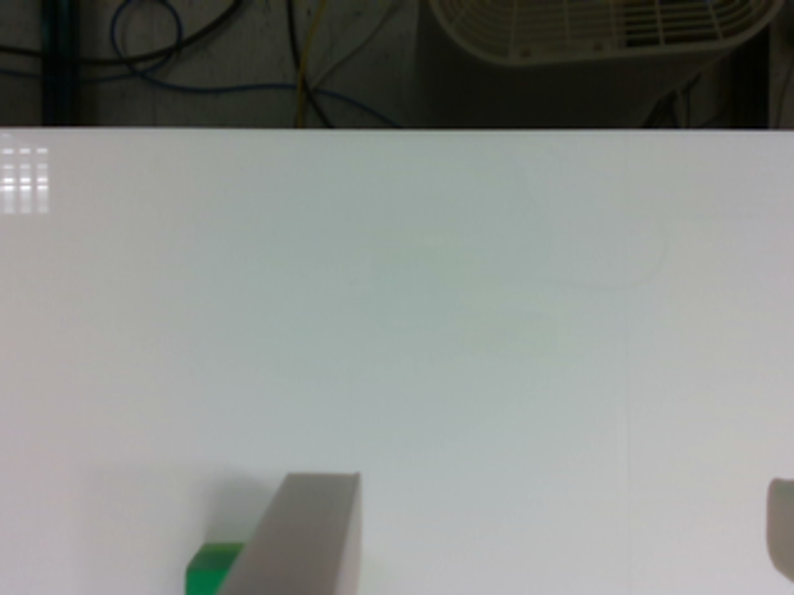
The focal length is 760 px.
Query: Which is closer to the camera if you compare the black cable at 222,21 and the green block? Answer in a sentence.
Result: The green block is nearer.
